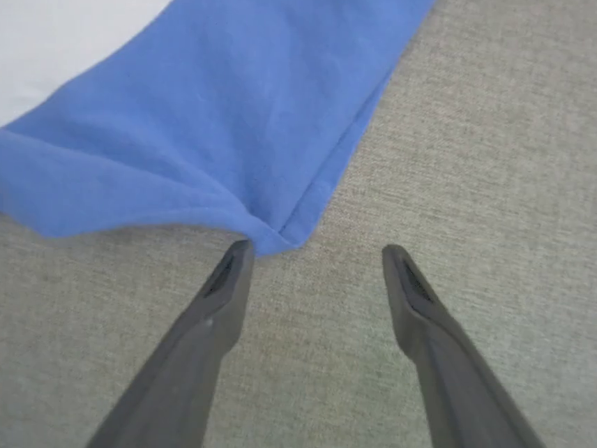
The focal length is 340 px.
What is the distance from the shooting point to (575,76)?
115mm

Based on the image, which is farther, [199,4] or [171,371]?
[199,4]

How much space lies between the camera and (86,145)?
0.363ft

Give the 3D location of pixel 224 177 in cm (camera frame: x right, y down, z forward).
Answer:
(-2.4, -1.5, 11.2)

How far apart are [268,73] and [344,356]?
0.317 ft

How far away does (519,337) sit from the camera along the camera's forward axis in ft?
0.37

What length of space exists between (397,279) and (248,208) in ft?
0.17

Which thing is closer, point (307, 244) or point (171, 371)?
point (171, 371)

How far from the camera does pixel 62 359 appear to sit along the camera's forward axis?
0.11m

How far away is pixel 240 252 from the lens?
0.10m

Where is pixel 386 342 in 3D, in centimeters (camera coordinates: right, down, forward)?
(2.9, 3.9, 11.4)

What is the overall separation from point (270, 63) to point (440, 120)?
0.06 metres

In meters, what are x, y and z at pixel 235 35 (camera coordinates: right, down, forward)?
(-0.021, -0.062, 0.111)

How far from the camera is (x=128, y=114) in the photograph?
0.368 ft

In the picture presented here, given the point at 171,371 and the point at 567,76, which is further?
the point at 567,76

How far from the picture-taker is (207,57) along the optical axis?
0.11 meters

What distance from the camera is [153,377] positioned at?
0.206ft

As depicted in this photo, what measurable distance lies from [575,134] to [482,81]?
1.48 inches

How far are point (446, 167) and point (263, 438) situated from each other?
108 mm

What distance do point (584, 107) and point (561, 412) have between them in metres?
0.10

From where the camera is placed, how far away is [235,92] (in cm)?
11.2
